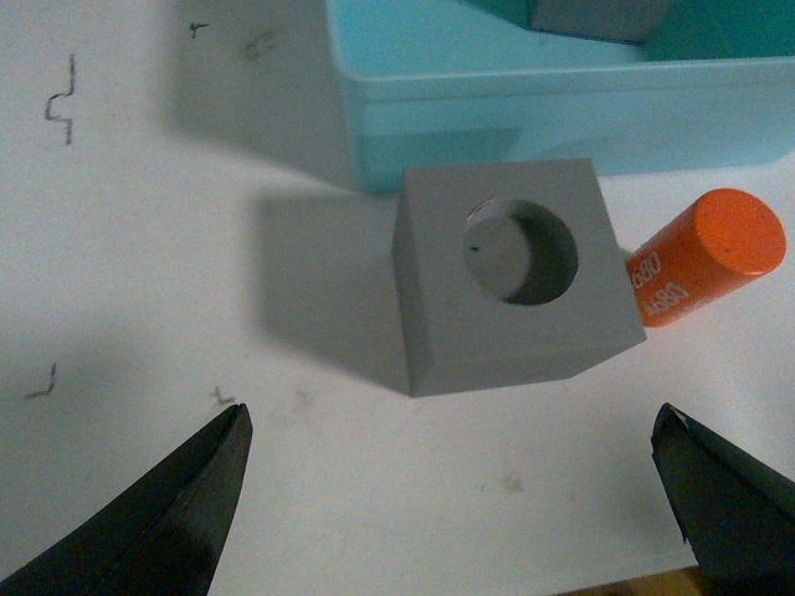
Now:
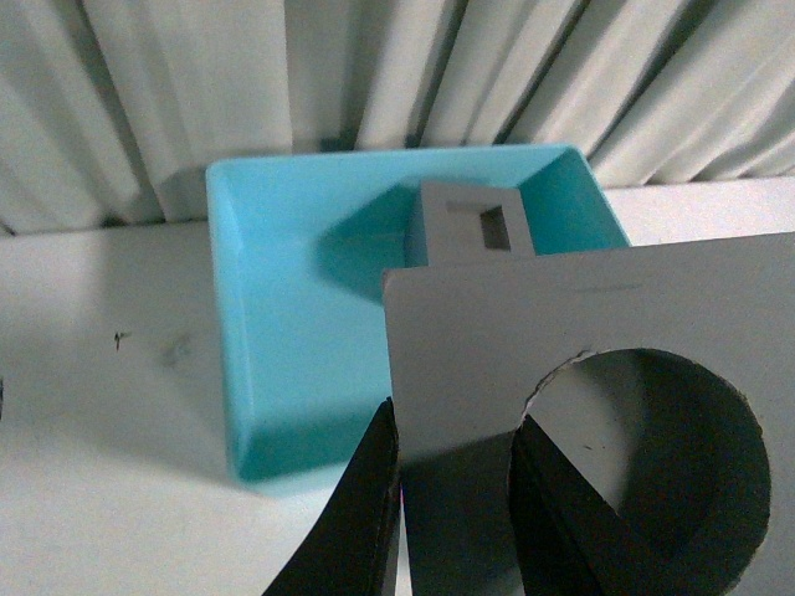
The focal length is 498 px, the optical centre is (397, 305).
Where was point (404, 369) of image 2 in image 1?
moved
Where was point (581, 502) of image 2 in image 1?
on the gripper
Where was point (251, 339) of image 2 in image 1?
[342, 39]
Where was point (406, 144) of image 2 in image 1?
out of view
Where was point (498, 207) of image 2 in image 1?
out of view
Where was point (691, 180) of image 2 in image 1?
out of view
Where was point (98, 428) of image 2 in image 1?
[179, 111]
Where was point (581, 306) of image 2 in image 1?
moved
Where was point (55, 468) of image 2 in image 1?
[136, 144]
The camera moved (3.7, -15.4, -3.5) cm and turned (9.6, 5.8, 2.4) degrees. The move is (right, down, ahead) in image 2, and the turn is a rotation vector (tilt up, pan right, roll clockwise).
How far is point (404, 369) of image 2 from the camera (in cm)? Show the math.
Match in image 1: it moved, so can't triangulate
Depth by eye: about 8.9 cm
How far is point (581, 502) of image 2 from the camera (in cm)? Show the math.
Match in image 1: it moves with the camera, so can't triangulate
Depth by eye: about 7.2 cm
